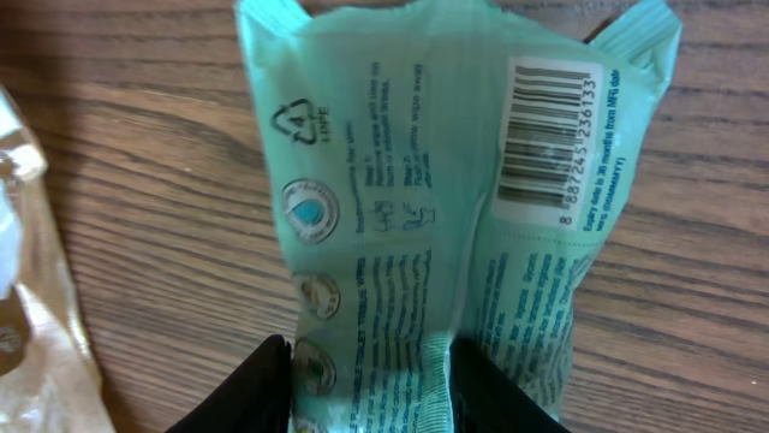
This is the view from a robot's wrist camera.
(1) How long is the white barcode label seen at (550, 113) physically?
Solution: 1.2 inches
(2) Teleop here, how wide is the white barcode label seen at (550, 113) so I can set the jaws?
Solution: 0.7 inches
